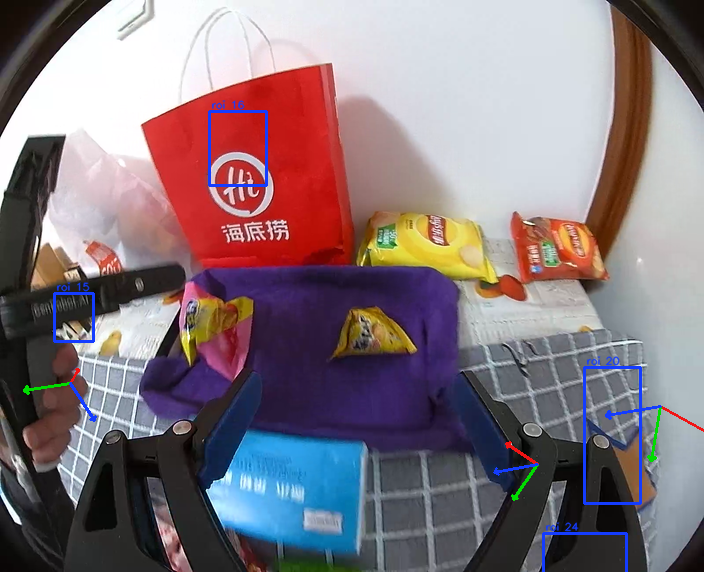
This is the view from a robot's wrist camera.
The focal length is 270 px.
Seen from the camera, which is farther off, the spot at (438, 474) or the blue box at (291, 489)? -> the spot at (438, 474)
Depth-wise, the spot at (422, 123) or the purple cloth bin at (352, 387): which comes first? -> the purple cloth bin at (352, 387)
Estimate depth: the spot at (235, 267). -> ~34.9 centimeters
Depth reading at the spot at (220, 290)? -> ~35.2 centimeters
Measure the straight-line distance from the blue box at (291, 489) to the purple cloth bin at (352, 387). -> ~12.4 centimeters
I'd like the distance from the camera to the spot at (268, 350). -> ~29.1 centimeters
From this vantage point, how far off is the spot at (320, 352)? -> ~28.7 centimeters
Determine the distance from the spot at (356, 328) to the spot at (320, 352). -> ~6.2 centimeters
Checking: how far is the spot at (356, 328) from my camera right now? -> ~24.8 centimeters
